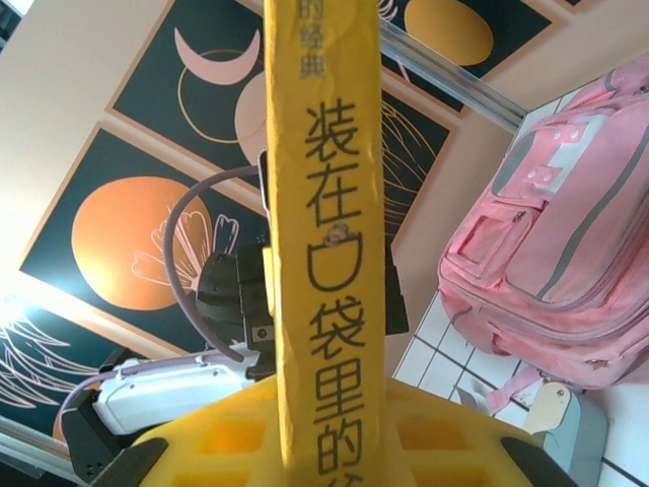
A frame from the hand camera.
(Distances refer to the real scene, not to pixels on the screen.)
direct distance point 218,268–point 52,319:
24 inches.
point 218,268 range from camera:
13 inches.
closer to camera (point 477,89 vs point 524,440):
Point 524,440.
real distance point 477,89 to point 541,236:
20 inches.
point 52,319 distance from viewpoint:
30 inches.
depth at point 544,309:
15 inches.
